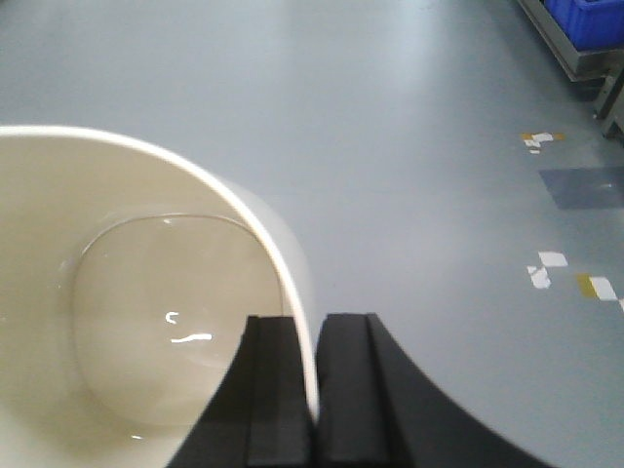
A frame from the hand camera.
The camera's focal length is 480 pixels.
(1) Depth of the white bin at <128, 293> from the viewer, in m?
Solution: 0.177 metres
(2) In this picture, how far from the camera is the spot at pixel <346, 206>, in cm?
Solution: 145.1 centimetres
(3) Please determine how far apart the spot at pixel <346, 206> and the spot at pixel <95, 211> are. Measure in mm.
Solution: 1303 millimetres
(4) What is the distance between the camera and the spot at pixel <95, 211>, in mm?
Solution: 159 millimetres
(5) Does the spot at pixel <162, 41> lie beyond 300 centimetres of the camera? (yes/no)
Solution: no
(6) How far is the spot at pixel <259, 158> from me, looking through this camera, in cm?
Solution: 162.3 centimetres
